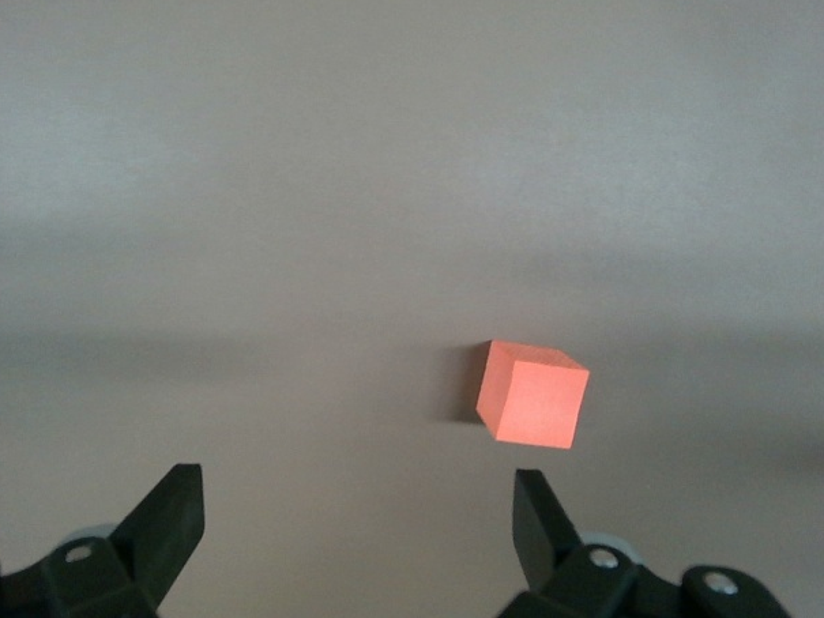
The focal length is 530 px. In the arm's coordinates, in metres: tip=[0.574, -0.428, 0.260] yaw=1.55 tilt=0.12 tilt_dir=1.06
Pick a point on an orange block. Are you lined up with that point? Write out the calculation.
Orange block: at (529, 404)
Where the gripper would land: (346, 331)
Gap right in the image ~ 0.131 m
Gap up in the image ~ -0.048 m
Image right, in the arm's axes = (cos(yaw), sin(yaw)) = (cos(1.55), sin(1.55)) = (0.021, 1.000)
Image up, in the arm's axes = (-sin(yaw), cos(yaw)) = (-1.000, 0.021)
Move = gap right * image right + gap up * image up = 0.131 * (0.021, 1.000) + (-0.048) * (-1.000, 0.021) = (0.051, 0.130) m
Goal = tip + move = (0.574, -0.428) + (0.051, 0.130) = (0.625, -0.298) m
Distance to move = sqrt(0.051**2 + 0.130**2) = 0.140 m
Lined up (within 0.02 m)? 0.140 >= 0.02, so no
